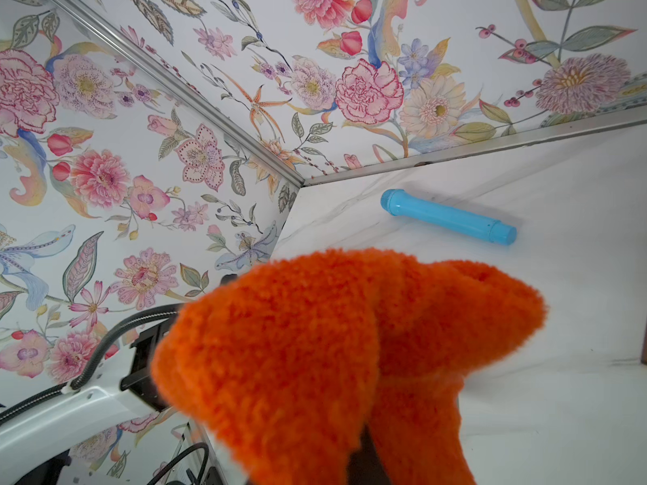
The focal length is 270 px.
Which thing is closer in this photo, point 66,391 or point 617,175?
point 66,391

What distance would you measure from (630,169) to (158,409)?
585mm

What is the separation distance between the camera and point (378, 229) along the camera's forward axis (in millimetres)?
572

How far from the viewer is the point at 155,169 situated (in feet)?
2.36

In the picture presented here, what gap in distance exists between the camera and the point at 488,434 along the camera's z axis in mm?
314

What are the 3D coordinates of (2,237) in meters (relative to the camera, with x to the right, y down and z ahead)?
(-0.689, -0.010, 0.557)

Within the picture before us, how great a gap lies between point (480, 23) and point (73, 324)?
0.97 metres

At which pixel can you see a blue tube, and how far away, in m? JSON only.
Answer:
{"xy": [448, 216], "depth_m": 0.428}

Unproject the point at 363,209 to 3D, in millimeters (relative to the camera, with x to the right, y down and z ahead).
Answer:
(92, -72, 634)

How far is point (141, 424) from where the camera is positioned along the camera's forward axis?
0.74m

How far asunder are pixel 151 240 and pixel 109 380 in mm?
521

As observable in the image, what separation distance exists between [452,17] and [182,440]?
1110 mm

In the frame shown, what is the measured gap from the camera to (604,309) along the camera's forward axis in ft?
0.95

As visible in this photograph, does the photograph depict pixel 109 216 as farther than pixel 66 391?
Yes

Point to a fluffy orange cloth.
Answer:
(314,357)

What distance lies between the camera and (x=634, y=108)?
0.35 meters

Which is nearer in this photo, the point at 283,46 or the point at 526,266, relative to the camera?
the point at 526,266

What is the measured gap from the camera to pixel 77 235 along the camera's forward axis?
633 millimetres

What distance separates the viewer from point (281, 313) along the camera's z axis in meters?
0.06
